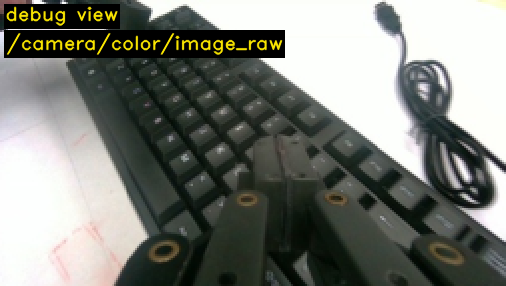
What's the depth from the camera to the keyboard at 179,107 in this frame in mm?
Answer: Somewhere near 176 mm.
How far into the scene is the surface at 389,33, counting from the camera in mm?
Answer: I'd estimate 240 mm.
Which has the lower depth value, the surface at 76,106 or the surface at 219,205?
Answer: the surface at 219,205
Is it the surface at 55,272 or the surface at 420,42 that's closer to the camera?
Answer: The surface at 55,272.
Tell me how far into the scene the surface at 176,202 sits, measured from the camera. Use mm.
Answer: Roughly 137 mm from the viewpoint.
